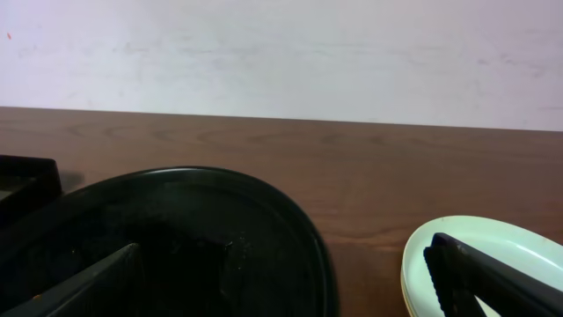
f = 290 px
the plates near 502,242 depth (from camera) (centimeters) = 29.1
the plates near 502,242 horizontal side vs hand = right
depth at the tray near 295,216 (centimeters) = 34.7
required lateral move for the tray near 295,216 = right
